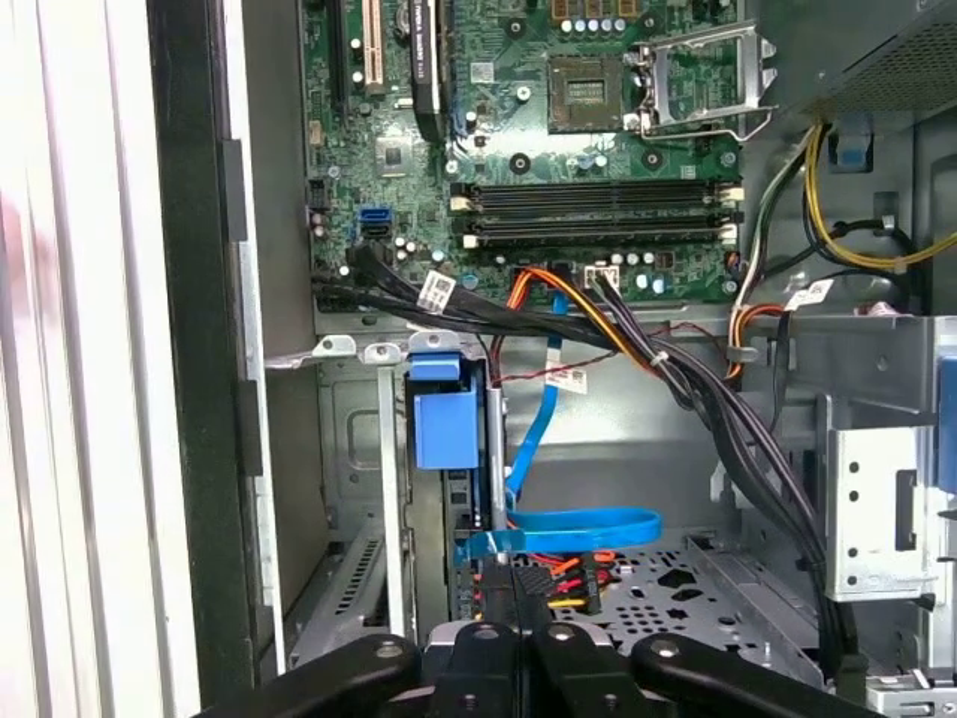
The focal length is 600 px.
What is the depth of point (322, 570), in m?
0.332
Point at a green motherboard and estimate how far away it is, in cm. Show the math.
Pixel: (533, 148)
Edges: (308, 151), (737, 151)
Size in the image = 737 - 308 = 429 px
Actual size ≈ 24.5 cm
Distance = focal length × actual size / size in the image = 600 × 24.5 / 429 = 34.3 cm
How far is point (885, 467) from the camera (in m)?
0.203
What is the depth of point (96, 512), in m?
0.370
